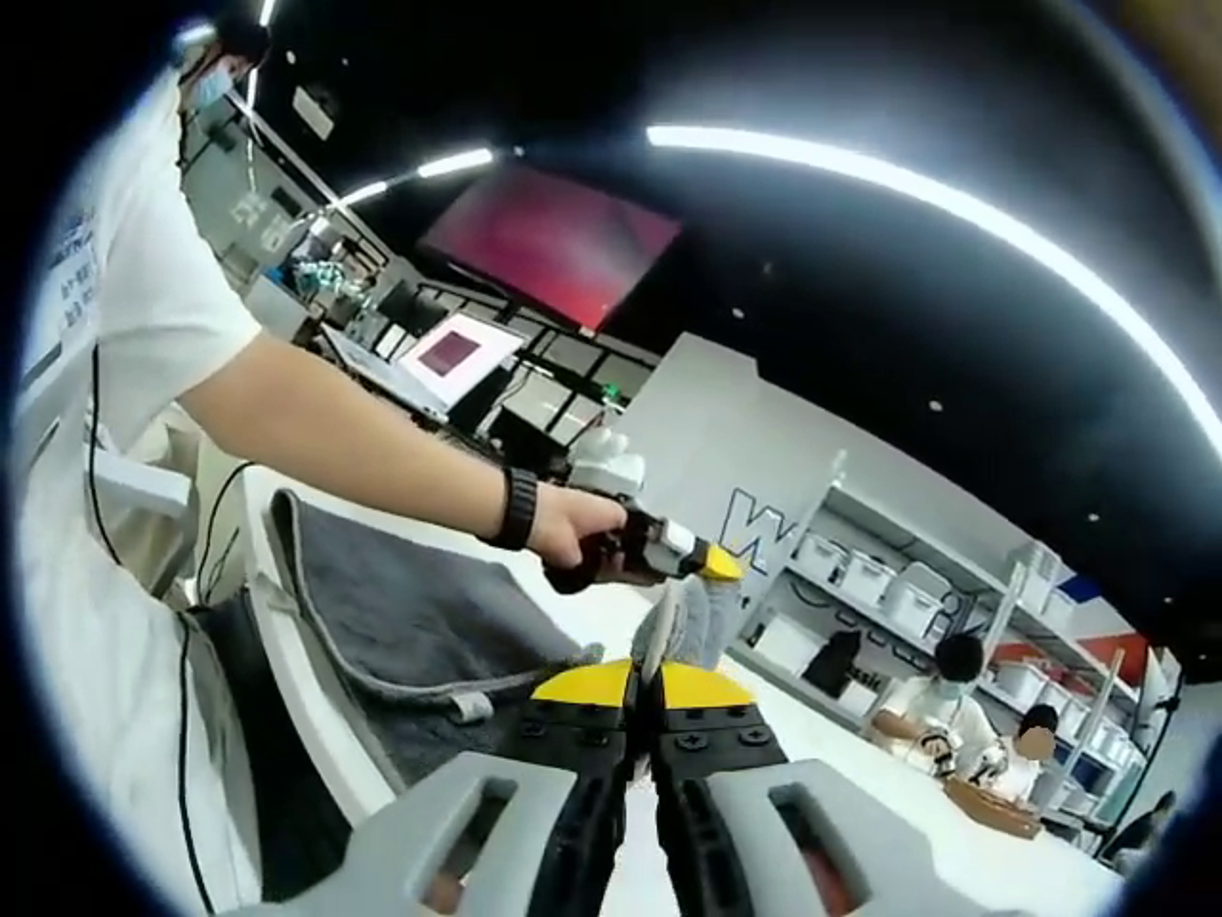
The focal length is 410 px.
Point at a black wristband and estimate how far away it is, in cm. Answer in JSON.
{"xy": [520, 482], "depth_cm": 29.9}
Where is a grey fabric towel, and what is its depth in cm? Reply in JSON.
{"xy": [440, 644], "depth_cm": 26.0}
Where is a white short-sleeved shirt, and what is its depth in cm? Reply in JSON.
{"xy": [909, 698], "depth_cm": 112.7}
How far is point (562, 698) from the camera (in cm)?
8.5
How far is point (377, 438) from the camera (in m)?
0.223
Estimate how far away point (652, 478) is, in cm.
303.7
